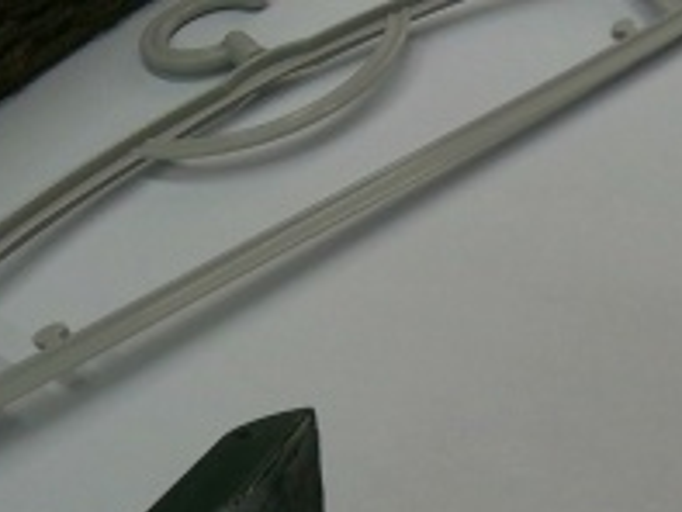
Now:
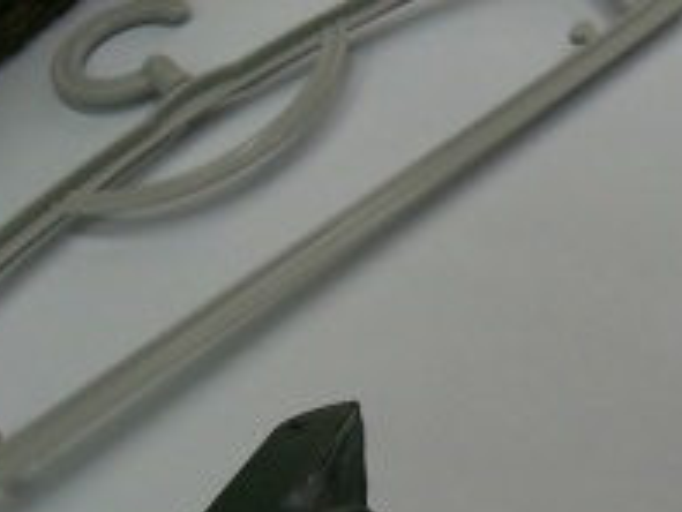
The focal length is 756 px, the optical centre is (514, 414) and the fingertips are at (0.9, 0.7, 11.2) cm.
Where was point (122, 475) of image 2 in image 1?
[171, 380]
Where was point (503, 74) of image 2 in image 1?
[547, 62]
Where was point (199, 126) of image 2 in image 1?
[267, 95]
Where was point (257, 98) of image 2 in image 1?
[323, 74]
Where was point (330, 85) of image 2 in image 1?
[388, 65]
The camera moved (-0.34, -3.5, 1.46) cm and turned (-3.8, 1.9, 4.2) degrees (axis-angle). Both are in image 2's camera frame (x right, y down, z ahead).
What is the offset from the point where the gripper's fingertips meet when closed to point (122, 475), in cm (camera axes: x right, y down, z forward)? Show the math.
In image 1: (171, 380)
Lens distortion: small
Without the rotation = (171, 380) rotated by (3.8, -1.9, -4.2) degrees = (135, 355)
Disparity in y = 355 − 475 = -120 px
Pixels from centre = 355 − 414 = -59 px
Depth = (focal length × move down − pixels from centre × move ahead) ÷ disparity = (756 × (-3.5) − (-59) × 1.46) ÷ (-120) = (-2646 − (-86.14)) ÷ (-120) = -2559.86 ÷ (-120) = 21.3 cm
Right of the camera = (x − centre x) × depth ÷ focal length = (122 − 514) × 21.3 ÷ 756 = -11.0 cm
Down from the camera = (y − centre y) × depth ÷ focal length = (475 − 414) × 21.3 ÷ 756 = 1.7 cm
From the fingertips = (right, down, depth) − fingertips = (-11.0, 1.7, 21.3) − (0.9, 0.7, 11.2) = (-11.9, 1.0, 10.1) cm
Between the fingers? no
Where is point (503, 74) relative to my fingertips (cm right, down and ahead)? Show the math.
In image 1: (547, 62)
Lens distortion: small
Without the rotation = (547, 62) rotated by (3.8, -1.9, -4.2) degrees = (494, -1)
Disparity in y = -1 − 74 = -75 px
Pixels from centre = -1 − 414 = -415 px
Depth = (focal length × move down − pixels from centre × move ahead) ÷ disparity = (756 × (-3.5) − (-415) × 1.46) ÷ (-75) = (-2646 − (-605.9)) ÷ (-75) = -2040.1 ÷ (-75) = 27.2 cm
Right of the camera = (x − centre x) × depth ÷ focal length = (503 − 514) × 27.2 ÷ 756 = -0.4 cm
Down from the camera = (y − centre y) × depth ÷ focal length = (74 − 414) × 27.2 ÷ 756 = -12.2 cm
From the fingertips = (right, down, depth) − fingertips = (-0.4, -12.2, 27.2) − (0.9, 0.7, 11.2) = (-1.3, -12.9, 16.0) cm
Between the fingers? no
